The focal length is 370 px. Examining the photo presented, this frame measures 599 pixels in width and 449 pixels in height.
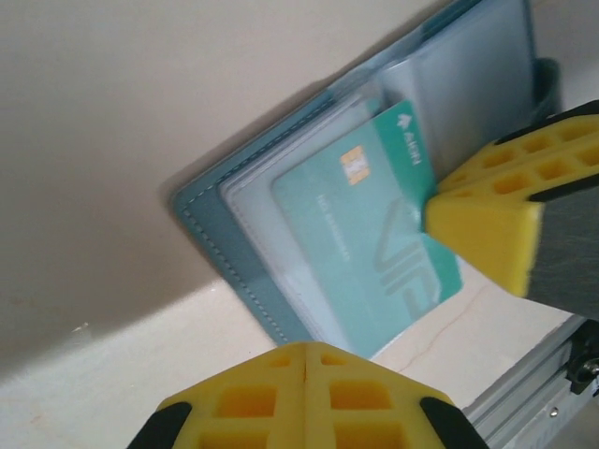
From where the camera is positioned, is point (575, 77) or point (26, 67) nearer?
point (26, 67)

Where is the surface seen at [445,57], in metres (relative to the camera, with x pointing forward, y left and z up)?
(0.138, -0.055, 0.063)

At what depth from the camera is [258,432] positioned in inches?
2.28

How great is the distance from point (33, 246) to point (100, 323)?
27 millimetres

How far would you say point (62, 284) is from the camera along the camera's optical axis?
0.300 ft

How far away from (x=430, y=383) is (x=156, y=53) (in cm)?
20.1

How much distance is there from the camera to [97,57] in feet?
0.270

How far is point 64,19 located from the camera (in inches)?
3.04

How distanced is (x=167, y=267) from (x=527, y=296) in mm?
114

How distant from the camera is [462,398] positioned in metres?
0.225

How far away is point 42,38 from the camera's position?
7.6 cm

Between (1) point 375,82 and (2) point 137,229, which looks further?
(1) point 375,82

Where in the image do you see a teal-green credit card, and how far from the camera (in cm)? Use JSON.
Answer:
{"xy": [365, 243], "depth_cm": 13.1}

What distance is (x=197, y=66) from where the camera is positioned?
0.308 feet

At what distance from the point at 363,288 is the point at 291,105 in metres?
0.069

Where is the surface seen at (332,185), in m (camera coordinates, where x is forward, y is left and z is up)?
(0.121, -0.011, 0.013)

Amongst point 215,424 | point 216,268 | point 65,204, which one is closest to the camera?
point 215,424

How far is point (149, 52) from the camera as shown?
87 mm
